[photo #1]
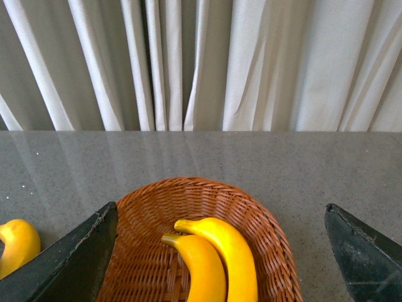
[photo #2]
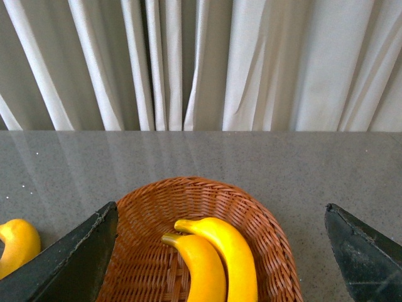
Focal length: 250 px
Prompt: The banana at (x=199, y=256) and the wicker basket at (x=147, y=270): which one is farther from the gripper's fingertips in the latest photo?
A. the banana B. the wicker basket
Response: B.

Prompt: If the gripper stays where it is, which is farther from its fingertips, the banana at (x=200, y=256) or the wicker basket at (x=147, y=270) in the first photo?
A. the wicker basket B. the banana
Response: A.

